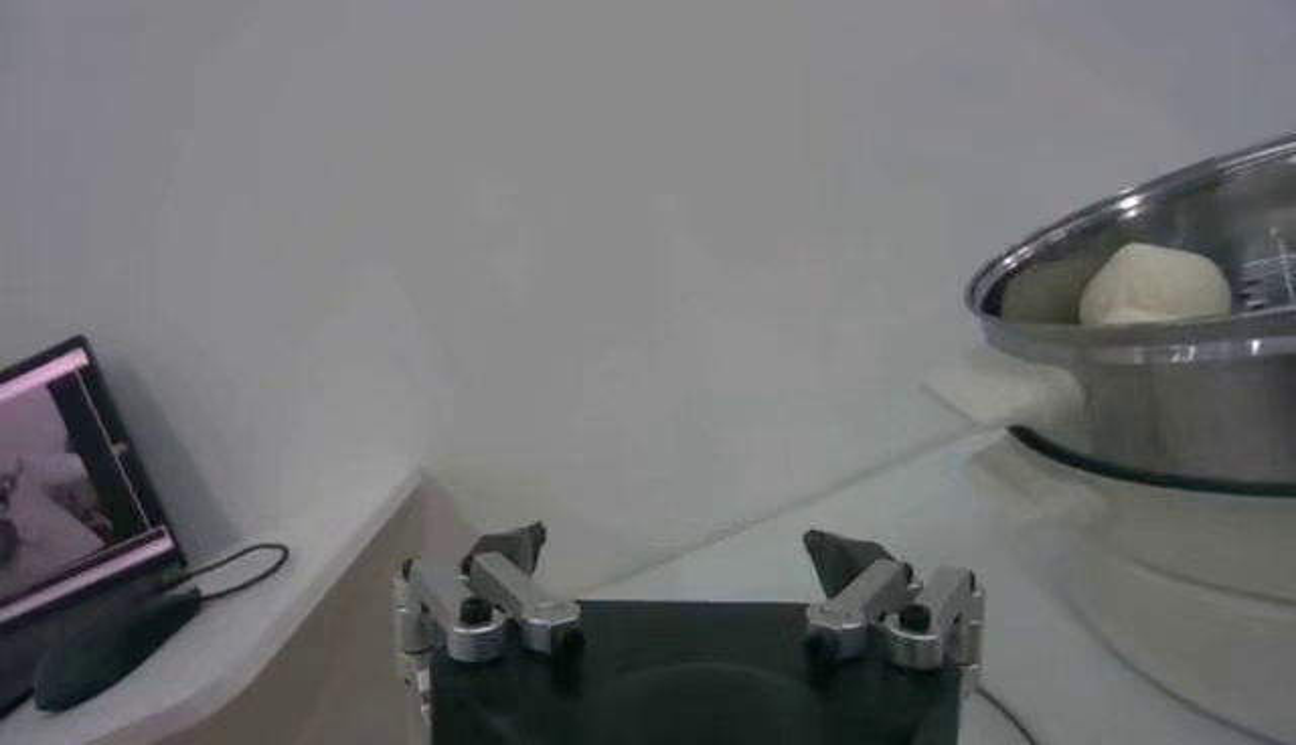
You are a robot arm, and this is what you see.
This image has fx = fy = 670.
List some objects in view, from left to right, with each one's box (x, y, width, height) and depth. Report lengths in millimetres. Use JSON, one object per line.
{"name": "laptop", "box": [0, 336, 184, 379], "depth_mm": 659}
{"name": "black computer mouse", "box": [34, 589, 168, 122], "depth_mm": 441}
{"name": "metal steamer basket", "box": [966, 136, 330, 356], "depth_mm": 256}
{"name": "white steamed bun", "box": [1079, 243, 152, 83], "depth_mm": 389}

